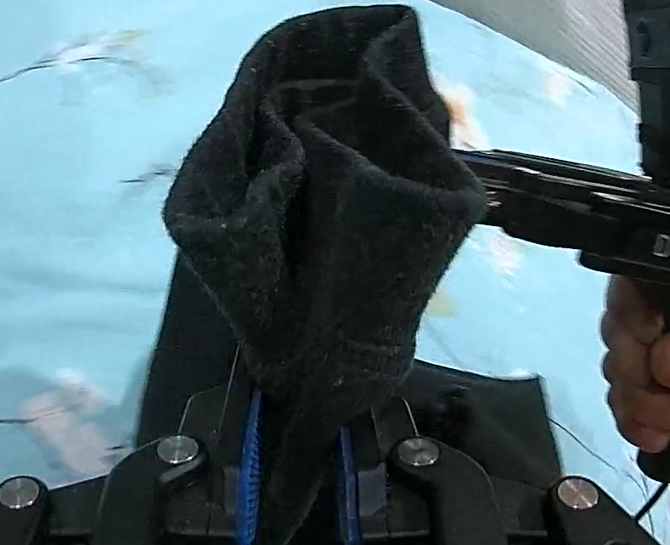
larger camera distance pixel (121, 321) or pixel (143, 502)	pixel (121, 321)
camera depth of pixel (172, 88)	36 centimeters
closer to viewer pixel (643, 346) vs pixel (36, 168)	pixel (643, 346)
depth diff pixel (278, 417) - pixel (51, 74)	-20 centimeters
